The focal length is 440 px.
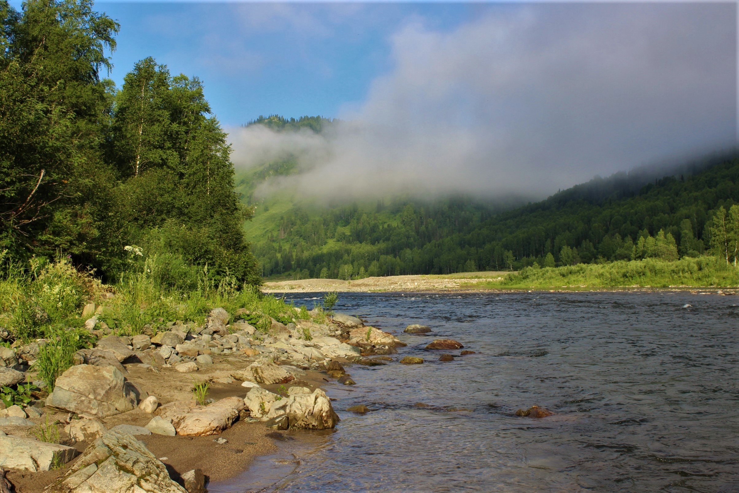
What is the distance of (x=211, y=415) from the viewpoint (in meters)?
8.86

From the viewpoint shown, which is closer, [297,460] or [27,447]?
[27,447]

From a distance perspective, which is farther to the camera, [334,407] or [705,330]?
[705,330]

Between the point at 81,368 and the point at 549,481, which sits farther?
the point at 81,368

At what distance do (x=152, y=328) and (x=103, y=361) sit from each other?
464 cm

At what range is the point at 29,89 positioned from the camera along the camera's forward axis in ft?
51.8

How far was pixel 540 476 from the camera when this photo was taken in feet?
24.7

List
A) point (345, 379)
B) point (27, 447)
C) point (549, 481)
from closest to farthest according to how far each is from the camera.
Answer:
point (27, 447) → point (549, 481) → point (345, 379)

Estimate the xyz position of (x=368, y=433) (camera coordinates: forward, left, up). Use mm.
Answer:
(9609, 13, -4087)

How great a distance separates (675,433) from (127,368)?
13.0 meters

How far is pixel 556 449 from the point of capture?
885 centimetres

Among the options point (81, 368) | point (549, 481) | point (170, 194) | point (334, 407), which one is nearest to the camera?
point (549, 481)

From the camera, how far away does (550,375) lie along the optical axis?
15.8 metres

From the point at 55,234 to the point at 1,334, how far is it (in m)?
7.88

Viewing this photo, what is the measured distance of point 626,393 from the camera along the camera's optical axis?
13.0 m

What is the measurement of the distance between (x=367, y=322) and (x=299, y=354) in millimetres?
19685

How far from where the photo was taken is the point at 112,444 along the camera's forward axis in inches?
230

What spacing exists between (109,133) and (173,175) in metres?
7.03

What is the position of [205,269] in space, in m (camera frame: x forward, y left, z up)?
(23.70, 8.86, -1.26)

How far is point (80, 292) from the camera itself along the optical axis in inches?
568

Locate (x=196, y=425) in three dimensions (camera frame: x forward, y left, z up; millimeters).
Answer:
(8492, 3345, -3458)

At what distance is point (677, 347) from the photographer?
67.0ft

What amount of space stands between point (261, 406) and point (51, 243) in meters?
11.7
